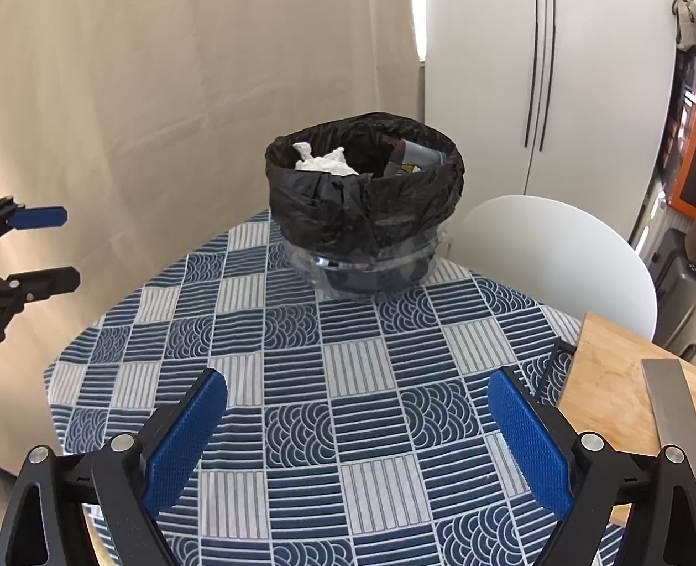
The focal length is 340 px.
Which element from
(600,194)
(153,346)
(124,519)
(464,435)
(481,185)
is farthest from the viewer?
(481,185)

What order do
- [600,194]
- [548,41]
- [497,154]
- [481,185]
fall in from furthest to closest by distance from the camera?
1. [481,185]
2. [497,154]
3. [600,194]
4. [548,41]

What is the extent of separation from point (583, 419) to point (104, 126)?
867 mm

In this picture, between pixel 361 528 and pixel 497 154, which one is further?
pixel 497 154

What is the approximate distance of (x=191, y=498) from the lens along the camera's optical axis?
0.878 feet

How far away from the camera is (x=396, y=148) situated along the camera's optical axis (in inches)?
16.91

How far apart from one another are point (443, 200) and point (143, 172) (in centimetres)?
60.5

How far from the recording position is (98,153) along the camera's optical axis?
494 millimetres

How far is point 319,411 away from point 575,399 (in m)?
0.280

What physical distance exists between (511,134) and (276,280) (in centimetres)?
114.7

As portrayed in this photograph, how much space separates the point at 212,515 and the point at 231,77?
2.675 feet

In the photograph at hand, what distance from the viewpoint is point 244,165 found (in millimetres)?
797

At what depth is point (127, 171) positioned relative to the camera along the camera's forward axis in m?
0.564

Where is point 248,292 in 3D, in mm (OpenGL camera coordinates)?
(-145, -15, -483)

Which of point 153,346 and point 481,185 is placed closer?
point 153,346

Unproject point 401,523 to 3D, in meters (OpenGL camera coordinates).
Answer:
(0.047, -0.215, -0.246)

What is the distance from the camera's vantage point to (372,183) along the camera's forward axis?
309mm

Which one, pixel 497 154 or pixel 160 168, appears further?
pixel 497 154

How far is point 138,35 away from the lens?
43.5cm

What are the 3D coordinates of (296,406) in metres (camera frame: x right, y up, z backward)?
(-0.056, -0.134, -0.348)

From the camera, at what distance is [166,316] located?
18.14 inches

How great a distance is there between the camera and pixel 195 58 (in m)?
0.560

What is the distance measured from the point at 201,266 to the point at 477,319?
1.443ft
